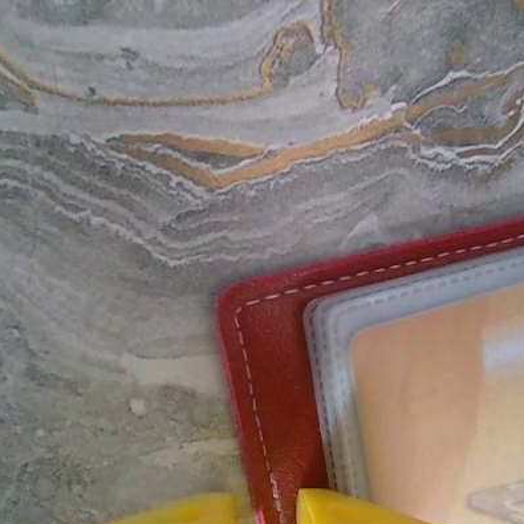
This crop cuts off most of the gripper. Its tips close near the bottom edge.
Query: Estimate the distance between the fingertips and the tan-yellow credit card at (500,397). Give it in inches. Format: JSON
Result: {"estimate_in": 1.8}
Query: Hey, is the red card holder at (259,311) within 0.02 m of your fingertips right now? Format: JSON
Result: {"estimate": false}
